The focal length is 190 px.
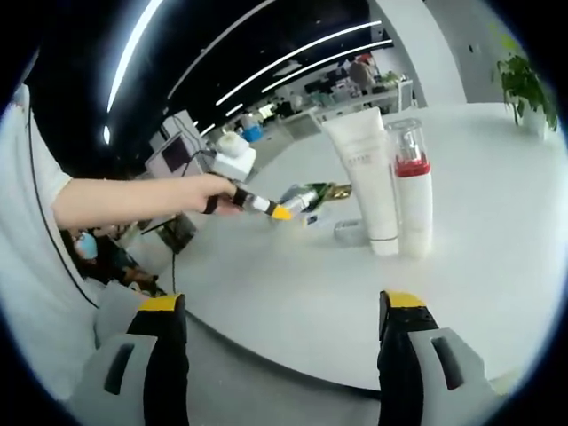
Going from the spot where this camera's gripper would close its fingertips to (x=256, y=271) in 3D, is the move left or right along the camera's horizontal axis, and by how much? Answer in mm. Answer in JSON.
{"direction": "left", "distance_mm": 58}

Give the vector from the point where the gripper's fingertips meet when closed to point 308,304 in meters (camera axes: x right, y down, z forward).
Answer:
(0.025, 0.067, 0.101)

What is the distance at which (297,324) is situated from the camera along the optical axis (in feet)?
0.690

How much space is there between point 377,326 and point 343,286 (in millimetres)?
78

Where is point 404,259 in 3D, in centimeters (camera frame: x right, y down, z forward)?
(16.4, 6.1, 20.6)

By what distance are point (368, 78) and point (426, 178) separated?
4.425 meters

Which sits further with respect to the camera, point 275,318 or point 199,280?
point 199,280

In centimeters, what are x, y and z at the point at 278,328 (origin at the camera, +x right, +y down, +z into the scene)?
(-0.4, 15.3, 21.6)

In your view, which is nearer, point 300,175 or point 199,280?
point 199,280

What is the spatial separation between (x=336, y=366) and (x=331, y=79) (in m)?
5.392

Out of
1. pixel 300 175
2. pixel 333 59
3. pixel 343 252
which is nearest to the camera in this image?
pixel 343 252

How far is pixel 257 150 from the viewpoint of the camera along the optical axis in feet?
9.585

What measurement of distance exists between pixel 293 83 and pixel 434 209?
5282 mm

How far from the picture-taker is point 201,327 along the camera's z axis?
270mm

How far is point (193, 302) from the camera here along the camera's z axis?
339mm

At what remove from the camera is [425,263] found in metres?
0.182

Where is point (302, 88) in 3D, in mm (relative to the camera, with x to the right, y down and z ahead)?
(565, -3378, 4233)

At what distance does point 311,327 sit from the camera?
199mm

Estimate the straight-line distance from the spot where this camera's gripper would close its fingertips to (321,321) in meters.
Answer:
0.111

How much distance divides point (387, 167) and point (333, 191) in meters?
0.275

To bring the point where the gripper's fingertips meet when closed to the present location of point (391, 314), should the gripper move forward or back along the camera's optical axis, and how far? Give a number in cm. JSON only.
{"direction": "back", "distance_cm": 5.9}

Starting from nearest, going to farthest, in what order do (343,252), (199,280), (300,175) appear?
1. (343,252)
2. (199,280)
3. (300,175)

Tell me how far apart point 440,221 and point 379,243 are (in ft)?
0.390

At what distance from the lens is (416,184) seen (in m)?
0.147

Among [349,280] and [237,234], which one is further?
[237,234]

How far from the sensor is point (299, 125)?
2.010m

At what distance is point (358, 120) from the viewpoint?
0.499ft
